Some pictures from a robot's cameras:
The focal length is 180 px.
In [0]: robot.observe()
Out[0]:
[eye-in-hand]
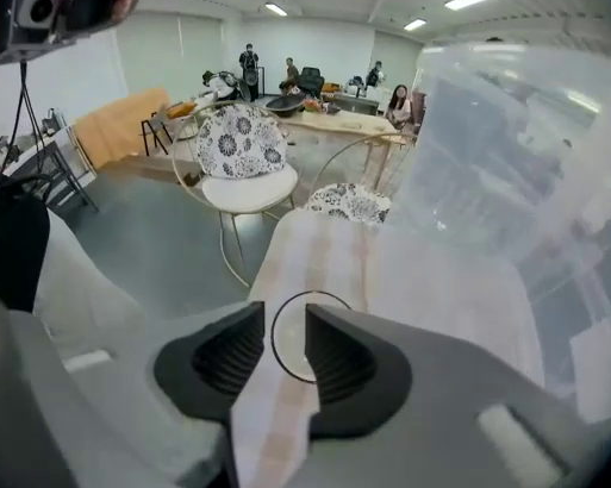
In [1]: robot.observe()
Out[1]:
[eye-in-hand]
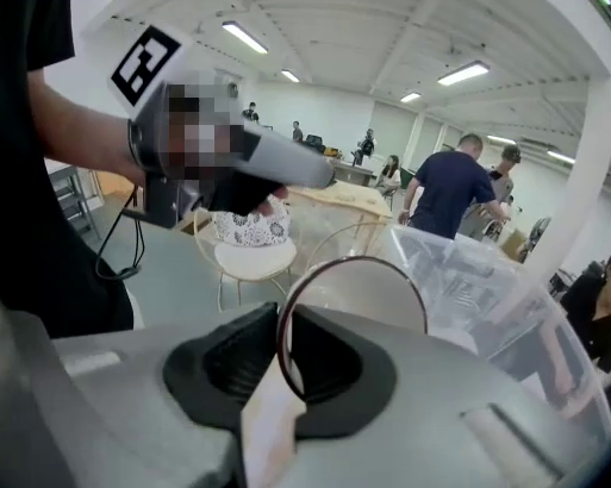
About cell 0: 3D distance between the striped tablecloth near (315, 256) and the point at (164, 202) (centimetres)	146.6
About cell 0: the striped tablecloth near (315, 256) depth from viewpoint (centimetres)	30.5
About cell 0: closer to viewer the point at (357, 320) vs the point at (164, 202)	point at (357, 320)
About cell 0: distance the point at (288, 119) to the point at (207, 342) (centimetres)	165.3
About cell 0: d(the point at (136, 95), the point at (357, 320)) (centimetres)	395.3
